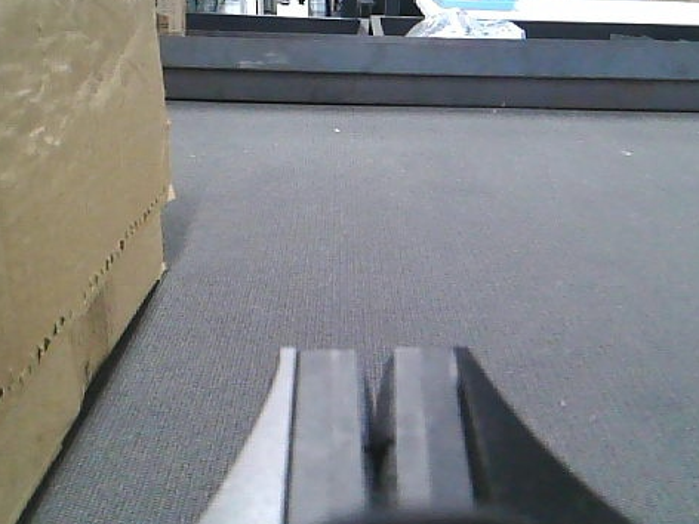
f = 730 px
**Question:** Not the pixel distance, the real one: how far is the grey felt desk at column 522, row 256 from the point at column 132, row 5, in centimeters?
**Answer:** 30.5 centimeters

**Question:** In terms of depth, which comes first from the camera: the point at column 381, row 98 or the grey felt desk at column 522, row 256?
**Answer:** The closer one is the grey felt desk at column 522, row 256.

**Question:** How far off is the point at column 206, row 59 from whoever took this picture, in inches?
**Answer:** 33.7 inches from the camera.

